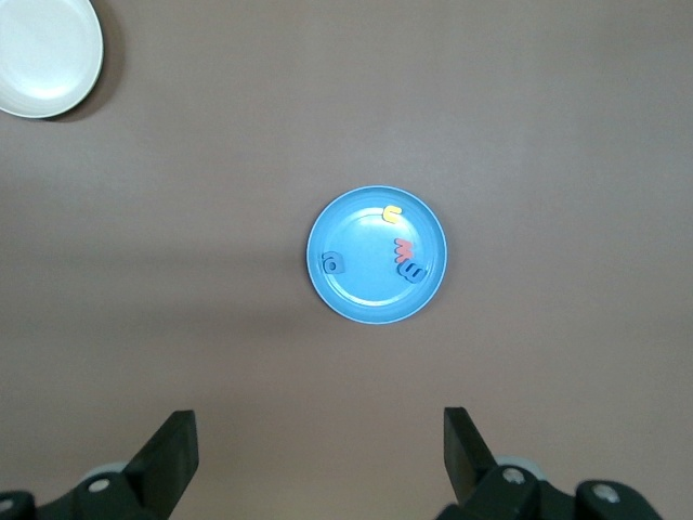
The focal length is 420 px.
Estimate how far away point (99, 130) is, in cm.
59.2
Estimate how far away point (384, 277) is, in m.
0.61
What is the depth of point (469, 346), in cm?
63.2
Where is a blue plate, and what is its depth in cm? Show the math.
Location: (376, 257)
Opposite edges: (306, 255), (446, 255)
Size in pixels = 446 − 306 = 140 px
Actual size ≈ 19.8 cm
Distance = focal length × actual size / size in pixels = 420 × 19.8 / 140 = 59.4 cm
